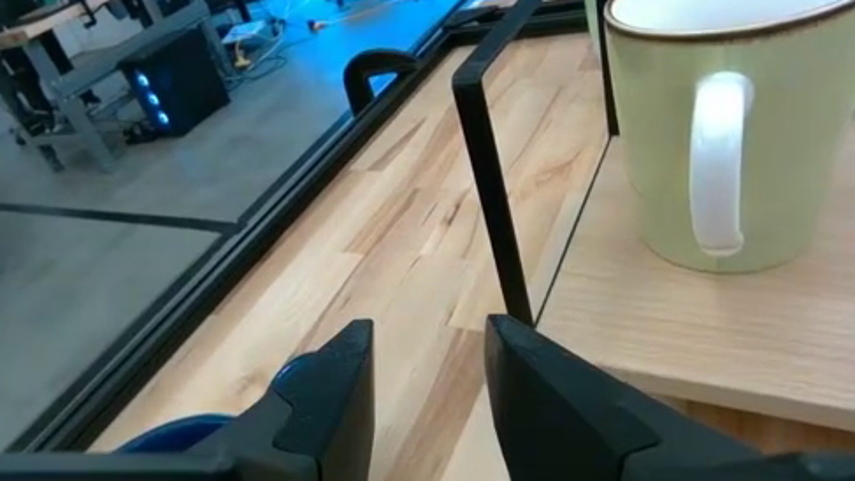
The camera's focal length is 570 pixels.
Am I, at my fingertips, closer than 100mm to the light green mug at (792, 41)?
no

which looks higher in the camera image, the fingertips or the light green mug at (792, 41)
the light green mug at (792, 41)

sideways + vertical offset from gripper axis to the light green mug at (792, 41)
131mm right, 55mm up

